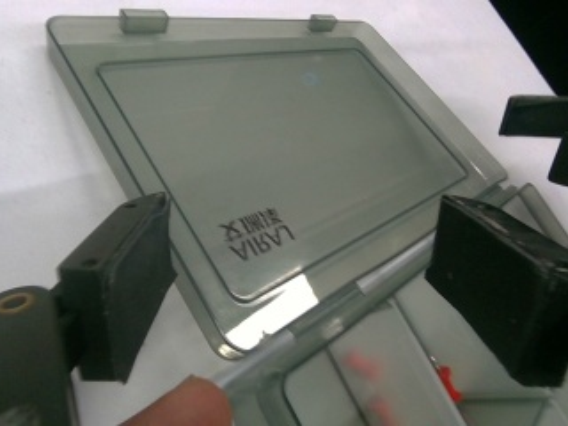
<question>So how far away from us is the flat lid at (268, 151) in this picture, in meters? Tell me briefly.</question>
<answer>Looks like 0.177 m.</answer>
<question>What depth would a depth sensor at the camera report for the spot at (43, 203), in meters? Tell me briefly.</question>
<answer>0.116 m.</answer>
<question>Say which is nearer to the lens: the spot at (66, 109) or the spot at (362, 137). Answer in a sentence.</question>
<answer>The spot at (66, 109) is closer to the camera.</answer>
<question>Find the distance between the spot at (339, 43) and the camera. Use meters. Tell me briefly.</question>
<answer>0.249 m, roughly.</answer>
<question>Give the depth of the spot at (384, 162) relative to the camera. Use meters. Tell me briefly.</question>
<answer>Approximately 0.220 m.</answer>
